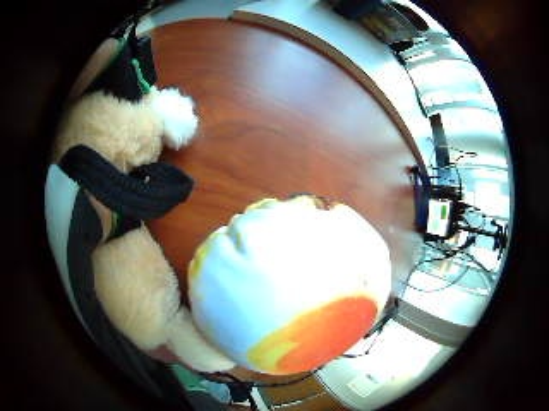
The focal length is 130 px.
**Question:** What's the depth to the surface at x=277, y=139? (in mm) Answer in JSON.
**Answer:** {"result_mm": 87}

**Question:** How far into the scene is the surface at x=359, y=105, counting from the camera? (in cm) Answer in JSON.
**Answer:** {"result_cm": 11.1}

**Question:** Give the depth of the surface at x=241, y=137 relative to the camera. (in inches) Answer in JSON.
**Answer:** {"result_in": 3.1}

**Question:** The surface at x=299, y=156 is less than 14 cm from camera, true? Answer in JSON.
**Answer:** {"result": true}

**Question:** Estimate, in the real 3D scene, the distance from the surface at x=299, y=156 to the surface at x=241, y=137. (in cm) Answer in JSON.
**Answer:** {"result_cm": 4.4}

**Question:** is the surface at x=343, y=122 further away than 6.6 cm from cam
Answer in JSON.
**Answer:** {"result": true}

